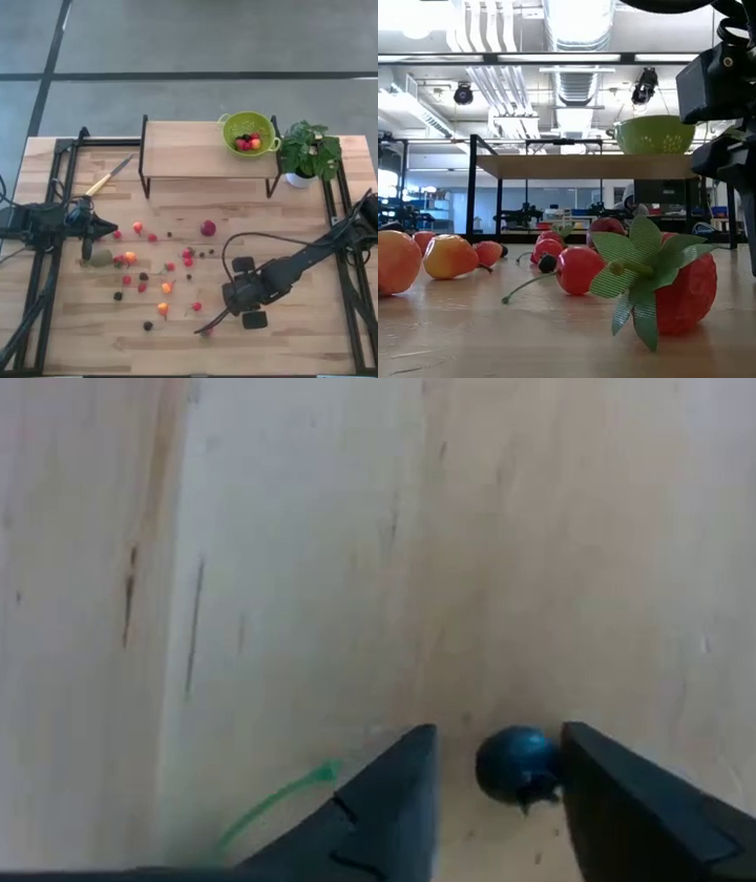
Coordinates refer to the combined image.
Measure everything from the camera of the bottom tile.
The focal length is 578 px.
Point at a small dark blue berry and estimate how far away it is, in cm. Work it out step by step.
Position in the image: (515, 766)
Endpoints: (515, 725), (521, 810)
Apparent size = √((521 − 515)² + (810 − 725)²) = 85 px
Physical size ≈ 1.6 cm
Depth = focal length × physical size ÷ apparent size = 578 × 1.6 ÷ 85 = 10.9 cm
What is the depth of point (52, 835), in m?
0.11
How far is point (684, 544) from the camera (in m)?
0.11
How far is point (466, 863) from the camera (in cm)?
11.0
